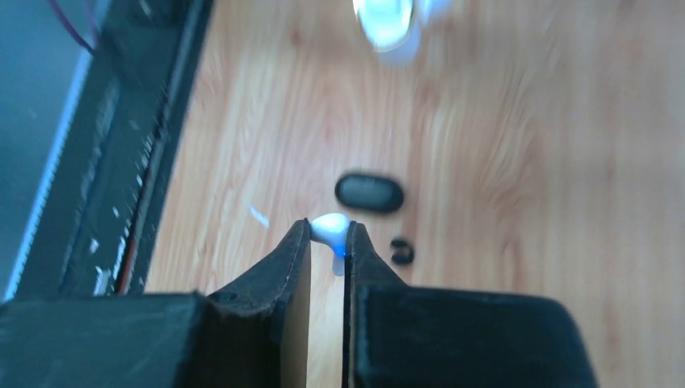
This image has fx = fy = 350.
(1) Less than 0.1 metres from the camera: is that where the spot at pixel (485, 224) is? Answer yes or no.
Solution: No.
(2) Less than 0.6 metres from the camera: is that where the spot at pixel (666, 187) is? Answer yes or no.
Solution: Yes.
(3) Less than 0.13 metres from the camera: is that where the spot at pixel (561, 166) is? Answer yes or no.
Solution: No.
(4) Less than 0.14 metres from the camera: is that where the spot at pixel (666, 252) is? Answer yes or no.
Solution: No.
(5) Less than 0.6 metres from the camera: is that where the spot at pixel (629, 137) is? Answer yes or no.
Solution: Yes.
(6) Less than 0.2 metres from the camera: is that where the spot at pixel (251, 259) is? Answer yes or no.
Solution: No.
